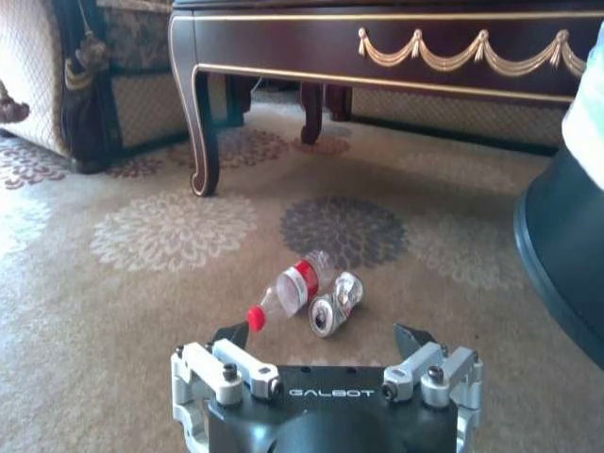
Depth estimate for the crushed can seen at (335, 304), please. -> Somewhere near 0.571 m.
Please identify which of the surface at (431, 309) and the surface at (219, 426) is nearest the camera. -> Going with the surface at (219, 426).
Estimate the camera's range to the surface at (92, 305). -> Looks like 0.610 m.
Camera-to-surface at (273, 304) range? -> Its depth is about 0.555 m.
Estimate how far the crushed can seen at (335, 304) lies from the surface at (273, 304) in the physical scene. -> 0.115 m or so.
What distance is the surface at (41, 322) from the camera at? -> It's 0.572 m away.
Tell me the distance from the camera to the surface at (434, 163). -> About 1.337 m.
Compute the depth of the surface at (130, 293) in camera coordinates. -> It's about 0.639 m away.
